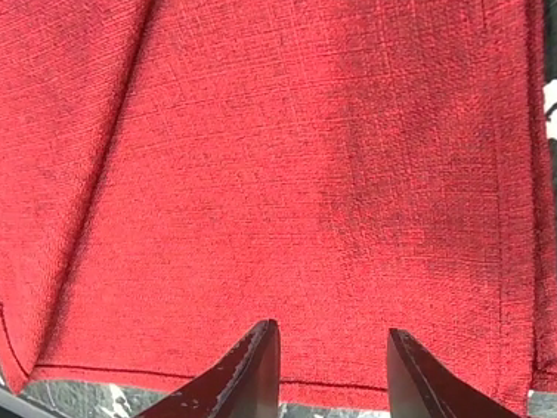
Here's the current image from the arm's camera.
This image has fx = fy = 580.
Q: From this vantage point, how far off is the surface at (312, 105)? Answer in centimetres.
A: 16.2
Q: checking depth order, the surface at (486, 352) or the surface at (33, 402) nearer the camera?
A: surface at (486, 352)
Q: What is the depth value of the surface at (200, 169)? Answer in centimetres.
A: 18.8
